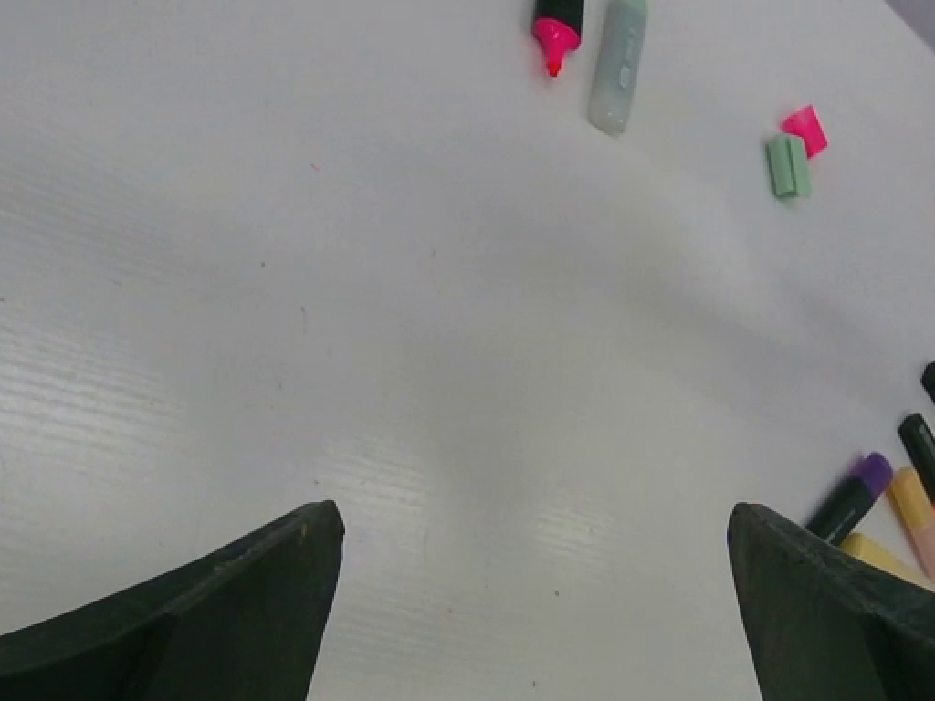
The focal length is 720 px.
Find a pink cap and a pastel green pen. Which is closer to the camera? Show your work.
Pink cap: at (802, 123), depth ≈ 48.1 cm
Pastel green pen: at (616, 81), depth ≈ 39.4 cm
Comparison: 39.4 < 48.1
Closer to the camera: pastel green pen
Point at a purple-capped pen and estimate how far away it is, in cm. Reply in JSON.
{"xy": [851, 501], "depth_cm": 47.4}
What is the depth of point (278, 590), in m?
0.119
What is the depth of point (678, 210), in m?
0.424
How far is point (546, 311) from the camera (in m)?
0.366
